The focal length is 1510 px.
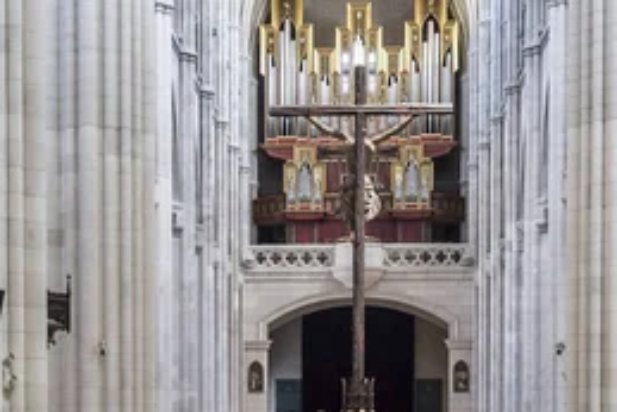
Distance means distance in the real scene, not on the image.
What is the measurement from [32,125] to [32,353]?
2.89 metres

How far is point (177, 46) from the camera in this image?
3611cm

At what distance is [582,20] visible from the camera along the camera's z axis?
26.9m

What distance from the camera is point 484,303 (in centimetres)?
4751

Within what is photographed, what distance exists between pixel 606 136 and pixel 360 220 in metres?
6.37

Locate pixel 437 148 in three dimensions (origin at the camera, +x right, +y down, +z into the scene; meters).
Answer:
(4.65, -2.07, 54.58)

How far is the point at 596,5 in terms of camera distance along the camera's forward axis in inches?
1047

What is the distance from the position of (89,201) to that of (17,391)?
26.2ft

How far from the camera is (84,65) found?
26.6 m

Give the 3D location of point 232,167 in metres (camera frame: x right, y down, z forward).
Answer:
(-2.45, -1.23, 48.78)

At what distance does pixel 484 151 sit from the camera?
4870cm

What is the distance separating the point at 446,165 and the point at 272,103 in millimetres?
7321

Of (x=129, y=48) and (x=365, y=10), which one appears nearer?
(x=129, y=48)

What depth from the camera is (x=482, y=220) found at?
159 feet

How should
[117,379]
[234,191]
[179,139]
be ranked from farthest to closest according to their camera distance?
1. [234,191]
2. [179,139]
3. [117,379]

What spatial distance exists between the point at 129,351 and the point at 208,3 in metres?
17.2

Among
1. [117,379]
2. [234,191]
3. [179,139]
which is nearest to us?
[117,379]

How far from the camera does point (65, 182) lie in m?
26.4

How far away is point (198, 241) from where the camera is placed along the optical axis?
129 ft

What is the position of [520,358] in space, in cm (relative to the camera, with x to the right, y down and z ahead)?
(550, 396, 3905)

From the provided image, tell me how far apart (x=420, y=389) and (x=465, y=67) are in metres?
12.0

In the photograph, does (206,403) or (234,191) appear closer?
(206,403)
